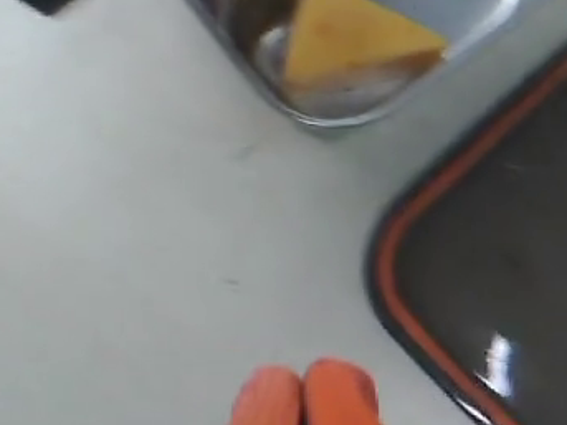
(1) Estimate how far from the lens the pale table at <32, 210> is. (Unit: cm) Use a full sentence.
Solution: The pale table at <32, 210> is at a depth of 38.2 cm.
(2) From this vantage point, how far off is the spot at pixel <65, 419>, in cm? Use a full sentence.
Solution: The camera is separated from the spot at pixel <65, 419> by 36.4 cm.
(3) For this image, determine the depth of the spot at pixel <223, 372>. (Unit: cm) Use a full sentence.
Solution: The camera is separated from the spot at pixel <223, 372> by 36.2 cm.
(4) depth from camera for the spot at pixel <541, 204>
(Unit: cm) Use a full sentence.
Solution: The spot at pixel <541, 204> appears at a camera distance of 36.4 cm.
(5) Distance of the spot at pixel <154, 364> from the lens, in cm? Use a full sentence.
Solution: The camera's distance to the spot at pixel <154, 364> comes out to 36.5 cm.
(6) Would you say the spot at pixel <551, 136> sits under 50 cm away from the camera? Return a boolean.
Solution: True
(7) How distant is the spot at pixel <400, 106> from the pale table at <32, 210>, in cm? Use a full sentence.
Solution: The distance from the pale table at <32, 210> to the spot at pixel <400, 106> is 17.6 cm.
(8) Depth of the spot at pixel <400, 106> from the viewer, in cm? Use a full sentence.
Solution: The spot at pixel <400, 106> is at a depth of 36.0 cm.
